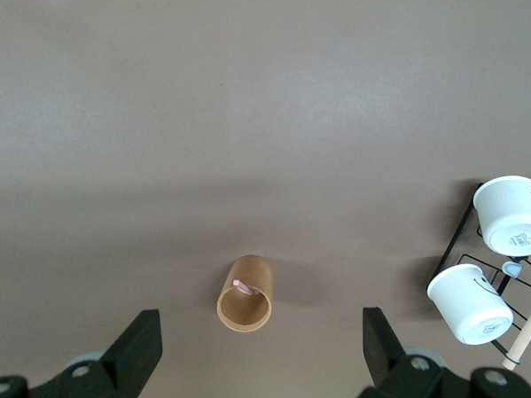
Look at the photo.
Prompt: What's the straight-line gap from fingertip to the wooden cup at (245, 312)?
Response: 41.2 centimeters

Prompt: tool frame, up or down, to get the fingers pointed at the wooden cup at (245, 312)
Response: down

